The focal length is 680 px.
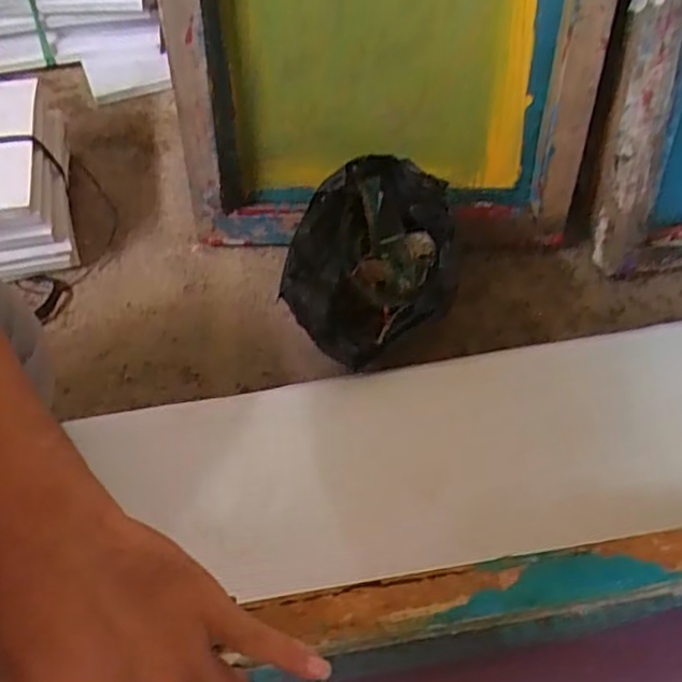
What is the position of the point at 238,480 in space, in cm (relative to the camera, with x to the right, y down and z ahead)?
(-7.5, 10.1, 49.2)

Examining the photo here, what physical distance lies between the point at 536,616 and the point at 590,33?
0.43m

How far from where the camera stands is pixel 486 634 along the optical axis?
1.387ft

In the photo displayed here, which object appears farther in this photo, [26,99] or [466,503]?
[26,99]

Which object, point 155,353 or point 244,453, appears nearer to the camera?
point 244,453

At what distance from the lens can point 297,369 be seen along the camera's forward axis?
58.9 centimetres

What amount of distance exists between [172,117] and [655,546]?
66.2 centimetres

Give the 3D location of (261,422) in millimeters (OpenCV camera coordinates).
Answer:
(-61, 63, 524)

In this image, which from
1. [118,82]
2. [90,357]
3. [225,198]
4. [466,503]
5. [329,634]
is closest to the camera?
[329,634]

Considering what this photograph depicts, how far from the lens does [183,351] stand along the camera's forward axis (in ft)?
2.00

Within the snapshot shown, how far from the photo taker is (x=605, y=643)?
417 millimetres

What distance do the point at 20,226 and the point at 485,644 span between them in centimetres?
49.8

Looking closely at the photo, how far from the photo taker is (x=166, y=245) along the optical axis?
0.68 m

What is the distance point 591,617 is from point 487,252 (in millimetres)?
344

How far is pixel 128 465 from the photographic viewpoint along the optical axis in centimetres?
49.6

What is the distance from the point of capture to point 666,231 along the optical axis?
62.1cm

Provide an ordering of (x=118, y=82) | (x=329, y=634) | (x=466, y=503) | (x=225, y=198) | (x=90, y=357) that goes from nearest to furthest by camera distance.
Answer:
(x=329, y=634), (x=466, y=503), (x=90, y=357), (x=225, y=198), (x=118, y=82)

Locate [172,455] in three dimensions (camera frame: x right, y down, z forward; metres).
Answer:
(-0.125, 0.085, 0.504)

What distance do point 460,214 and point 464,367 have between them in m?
0.18

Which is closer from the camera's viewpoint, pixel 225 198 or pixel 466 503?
pixel 466 503

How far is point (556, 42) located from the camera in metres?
0.55

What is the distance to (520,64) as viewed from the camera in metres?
0.59

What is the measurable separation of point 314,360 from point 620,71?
1.134ft
